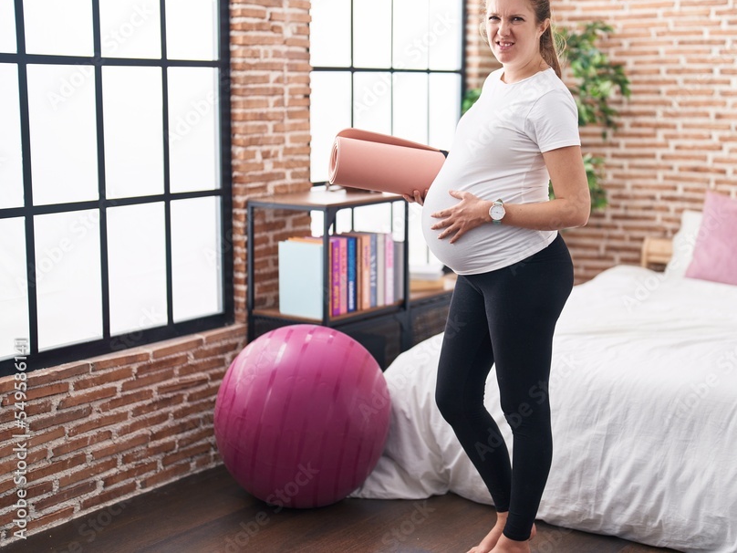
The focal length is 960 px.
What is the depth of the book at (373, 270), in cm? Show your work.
Edges: (373, 233), (373, 306)
Actual span ≈ 30.0 cm
Span in the image = 306 − 233 = 73 px
Depth = focal length × actual span / span in the image = 960 × 30.0 / 73 = 394.5 cm
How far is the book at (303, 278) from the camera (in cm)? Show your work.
Edges: (300, 238), (300, 318)
Actual span ≈ 31.2 cm
Span in the image = 318 − 238 = 80 px
Depth = focal length × actual span / span in the image = 960 × 31.2 / 80 = 374.4 cm
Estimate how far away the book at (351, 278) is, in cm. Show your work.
Edges: (352, 236), (352, 311)
Actual span ≈ 29.8 cm
Span in the image = 311 − 236 = 75 px
Depth = focal length × actual span / span in the image = 960 × 29.8 / 75 = 381.4 cm
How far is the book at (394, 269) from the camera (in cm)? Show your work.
Edges: (390, 234), (389, 304)
Actual span ≈ 29.4 cm
Span in the image = √((390 − 389)² + (304 − 234)²) = 70 px
Depth = focal length × actual span / span in the image = 960 × 29.4 / 70 = 403.2 cm
